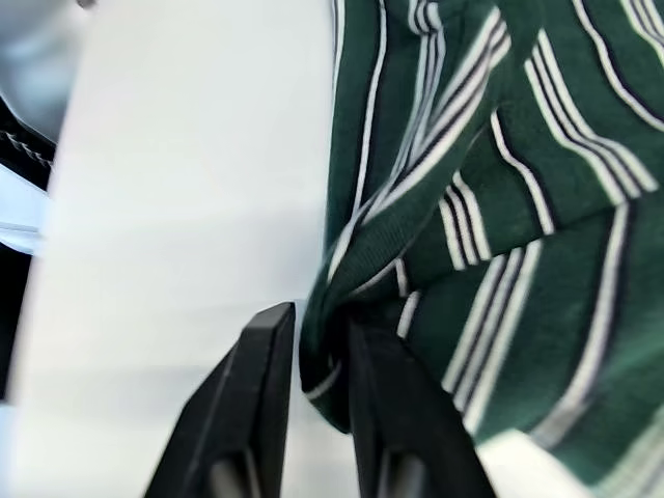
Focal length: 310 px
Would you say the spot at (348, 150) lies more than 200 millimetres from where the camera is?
no
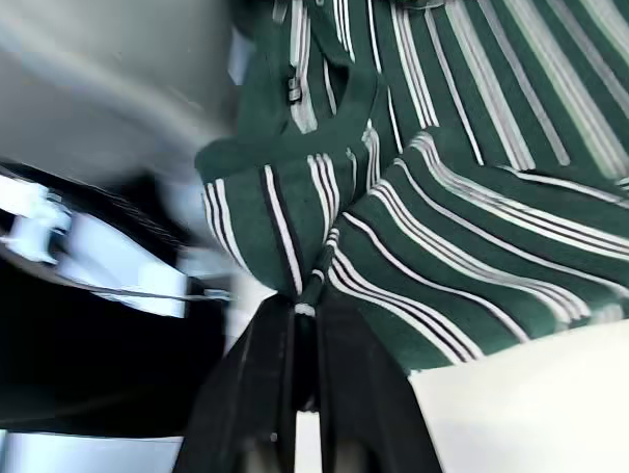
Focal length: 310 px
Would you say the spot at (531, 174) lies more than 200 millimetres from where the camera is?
no
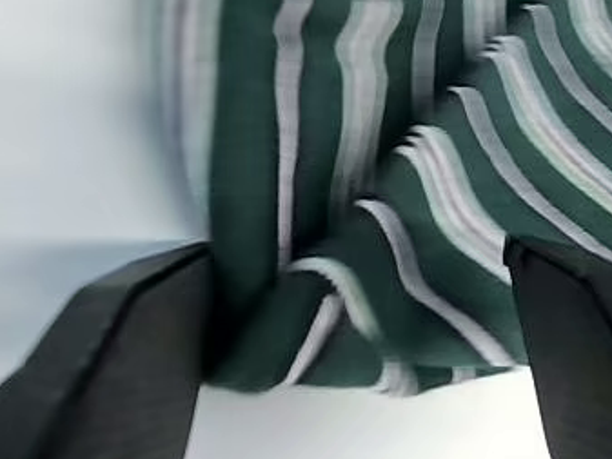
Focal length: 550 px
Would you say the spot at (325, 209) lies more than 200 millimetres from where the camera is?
no
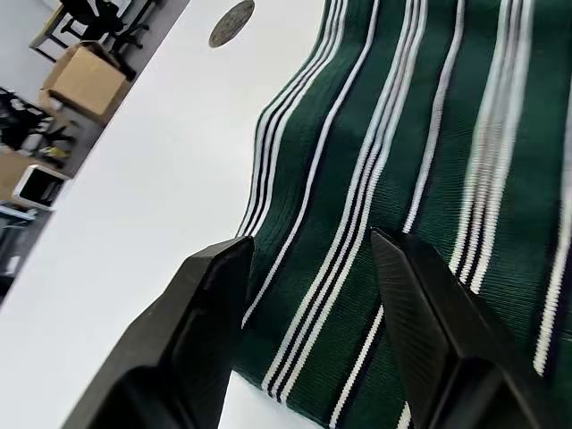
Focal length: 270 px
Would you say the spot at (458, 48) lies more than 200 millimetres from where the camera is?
no
